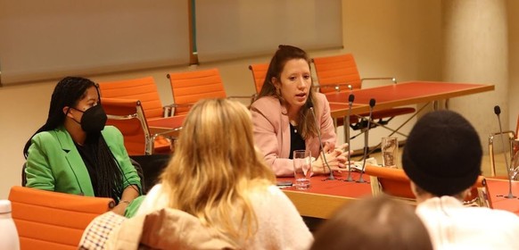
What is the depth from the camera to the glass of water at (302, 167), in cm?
428.5
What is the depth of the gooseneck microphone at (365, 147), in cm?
431.2
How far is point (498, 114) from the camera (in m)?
4.078
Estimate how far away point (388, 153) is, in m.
4.301
